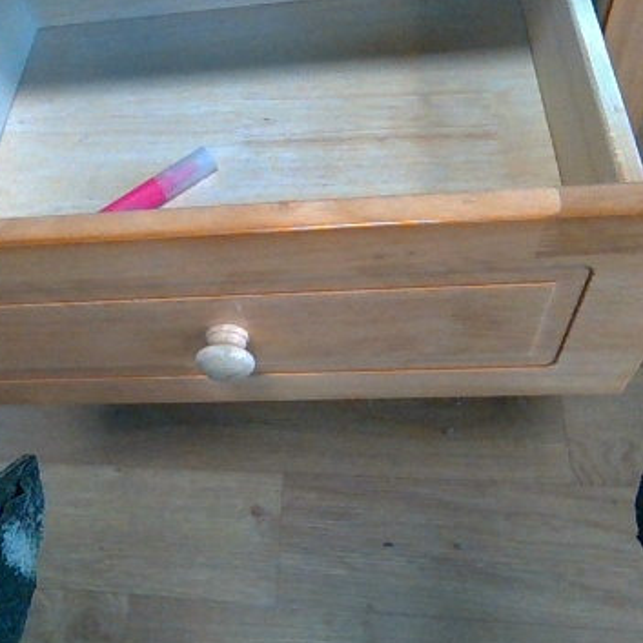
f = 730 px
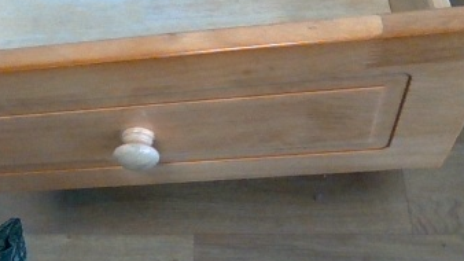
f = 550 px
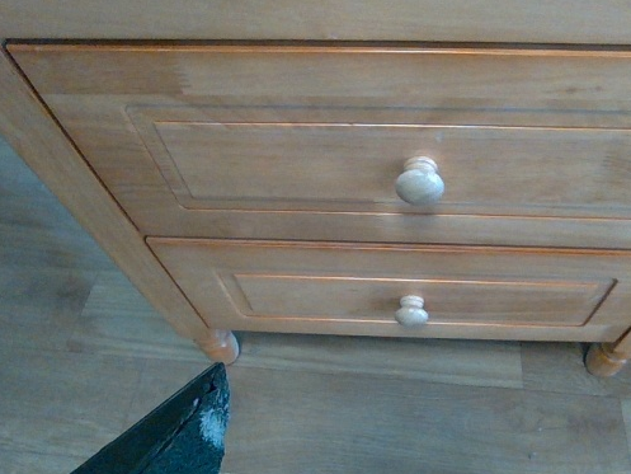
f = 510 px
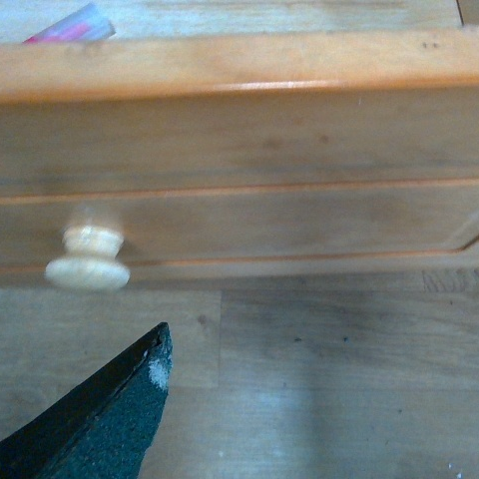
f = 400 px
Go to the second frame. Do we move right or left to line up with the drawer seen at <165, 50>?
Left.
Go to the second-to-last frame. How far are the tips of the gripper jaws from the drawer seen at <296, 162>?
7.8 inches.
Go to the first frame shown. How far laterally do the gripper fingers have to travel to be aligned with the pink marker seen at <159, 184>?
2.7 inches to the left.
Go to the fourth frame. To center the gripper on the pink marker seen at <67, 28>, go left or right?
Left.
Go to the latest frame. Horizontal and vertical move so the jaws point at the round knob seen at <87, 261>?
2.9 inches to the left, then 0.1 inches up.
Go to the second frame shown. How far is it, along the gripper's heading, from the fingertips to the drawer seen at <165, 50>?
5.9 inches.
